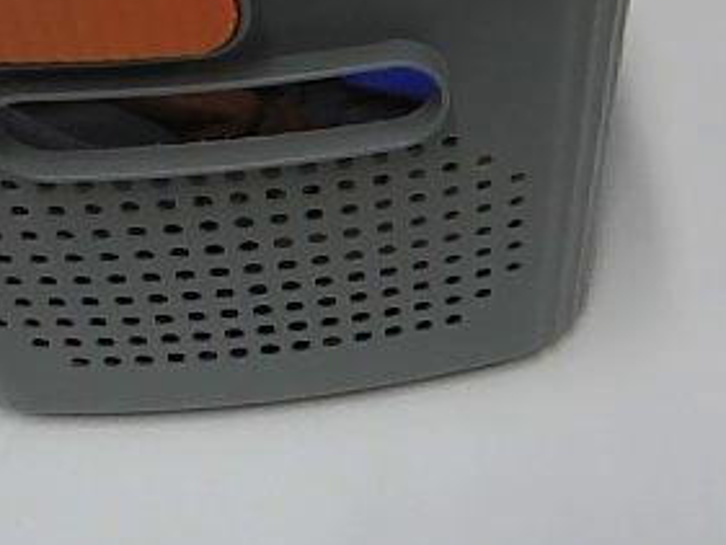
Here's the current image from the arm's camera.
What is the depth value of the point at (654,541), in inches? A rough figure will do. 16 in
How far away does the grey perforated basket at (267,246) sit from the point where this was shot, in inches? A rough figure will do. 15 in
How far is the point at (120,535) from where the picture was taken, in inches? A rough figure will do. 17 in
